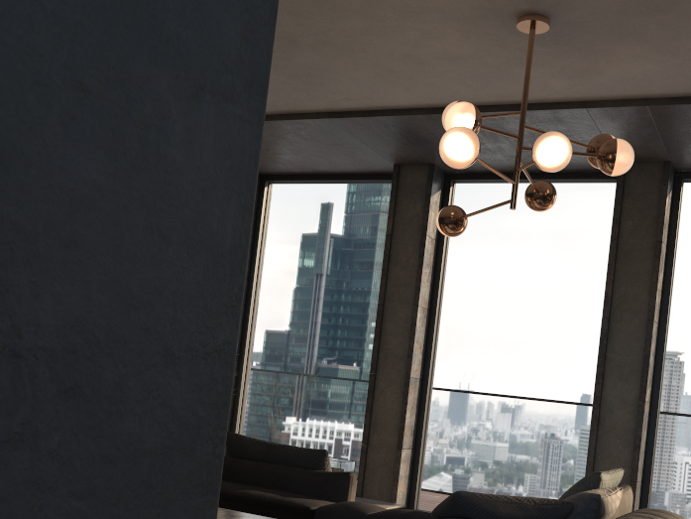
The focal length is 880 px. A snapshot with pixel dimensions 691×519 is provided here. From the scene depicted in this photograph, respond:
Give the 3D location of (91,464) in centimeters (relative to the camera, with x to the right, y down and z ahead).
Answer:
(-19, 16, 66)

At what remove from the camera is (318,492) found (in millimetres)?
3397

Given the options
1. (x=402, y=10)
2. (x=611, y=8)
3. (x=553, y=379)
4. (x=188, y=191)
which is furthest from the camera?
(x=553, y=379)

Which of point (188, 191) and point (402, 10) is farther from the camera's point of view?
point (402, 10)

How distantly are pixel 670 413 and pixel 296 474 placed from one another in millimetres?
4046

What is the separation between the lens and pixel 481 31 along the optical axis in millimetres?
4966

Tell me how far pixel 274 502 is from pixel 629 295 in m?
4.15

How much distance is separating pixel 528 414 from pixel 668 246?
170 cm

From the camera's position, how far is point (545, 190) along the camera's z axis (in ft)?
17.1

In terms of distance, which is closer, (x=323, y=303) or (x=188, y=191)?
(x=188, y=191)

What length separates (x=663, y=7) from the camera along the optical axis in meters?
4.41

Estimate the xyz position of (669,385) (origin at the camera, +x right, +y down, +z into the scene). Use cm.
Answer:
(248, 95, 653)

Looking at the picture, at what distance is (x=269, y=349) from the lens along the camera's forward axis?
826 centimetres

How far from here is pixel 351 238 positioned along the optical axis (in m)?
8.08

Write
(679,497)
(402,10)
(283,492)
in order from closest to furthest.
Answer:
(283,492) < (402,10) < (679,497)

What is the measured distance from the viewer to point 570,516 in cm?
323

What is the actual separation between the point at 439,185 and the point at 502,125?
1368 millimetres

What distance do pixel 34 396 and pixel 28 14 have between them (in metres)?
0.25

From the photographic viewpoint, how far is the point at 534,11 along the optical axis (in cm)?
464

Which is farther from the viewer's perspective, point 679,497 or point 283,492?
point 679,497

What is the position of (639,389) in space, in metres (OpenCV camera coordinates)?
(2.19, 0.96, 6.37)

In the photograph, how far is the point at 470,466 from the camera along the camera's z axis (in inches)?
281

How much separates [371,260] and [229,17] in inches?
281
